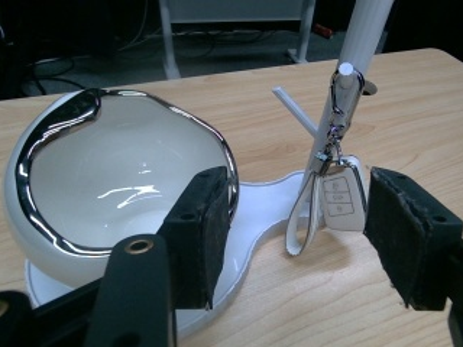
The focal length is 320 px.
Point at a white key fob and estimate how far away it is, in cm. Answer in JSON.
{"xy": [342, 194], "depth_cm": 24.4}
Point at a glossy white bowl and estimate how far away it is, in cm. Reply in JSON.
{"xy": [112, 151], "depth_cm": 23.6}
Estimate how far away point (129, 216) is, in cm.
24.2
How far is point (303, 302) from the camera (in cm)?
23.9
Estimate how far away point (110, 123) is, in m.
0.228
